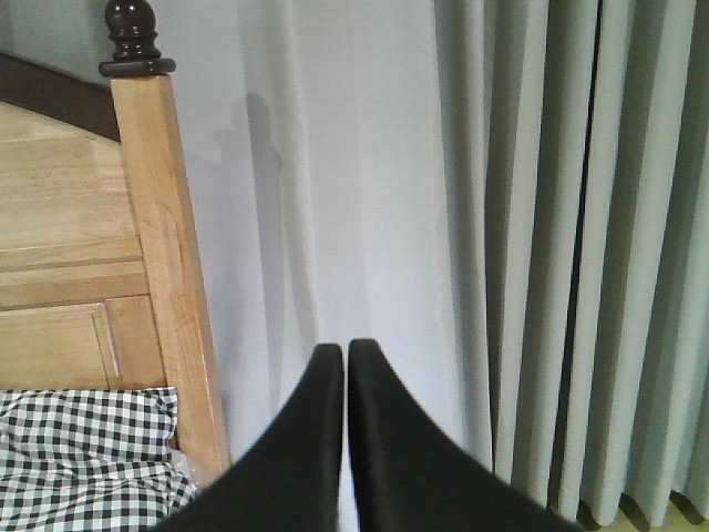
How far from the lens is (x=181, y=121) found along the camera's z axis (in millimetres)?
846

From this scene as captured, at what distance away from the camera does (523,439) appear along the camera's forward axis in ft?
3.86

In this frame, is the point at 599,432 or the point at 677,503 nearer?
the point at 599,432

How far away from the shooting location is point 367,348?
0.369 feet

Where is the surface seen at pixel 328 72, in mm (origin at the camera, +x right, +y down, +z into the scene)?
(-23, -250, 812)

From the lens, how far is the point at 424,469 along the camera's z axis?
72 millimetres

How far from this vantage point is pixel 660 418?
3.788ft

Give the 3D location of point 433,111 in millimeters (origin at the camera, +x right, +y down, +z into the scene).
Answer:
(135, -198, 835)

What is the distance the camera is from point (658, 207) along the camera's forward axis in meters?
1.00

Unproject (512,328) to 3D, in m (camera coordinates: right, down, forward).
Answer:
(0.316, 0.162, 1.041)

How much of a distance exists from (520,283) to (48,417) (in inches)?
31.17

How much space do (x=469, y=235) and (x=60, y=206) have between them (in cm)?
64.9

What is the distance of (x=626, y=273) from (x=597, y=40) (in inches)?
16.94

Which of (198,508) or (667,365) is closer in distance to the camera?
(198,508)

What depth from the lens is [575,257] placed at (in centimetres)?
102.0

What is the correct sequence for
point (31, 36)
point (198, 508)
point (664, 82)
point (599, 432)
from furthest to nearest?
point (599, 432) → point (664, 82) → point (31, 36) → point (198, 508)

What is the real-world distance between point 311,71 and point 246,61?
0.11 meters

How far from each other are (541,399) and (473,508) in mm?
1154

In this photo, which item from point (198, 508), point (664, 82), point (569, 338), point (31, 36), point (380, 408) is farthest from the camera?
point (569, 338)

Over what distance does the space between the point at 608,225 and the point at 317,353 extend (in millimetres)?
1089

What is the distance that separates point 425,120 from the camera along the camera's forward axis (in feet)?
2.76

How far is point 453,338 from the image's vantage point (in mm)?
921

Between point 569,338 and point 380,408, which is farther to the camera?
point 569,338
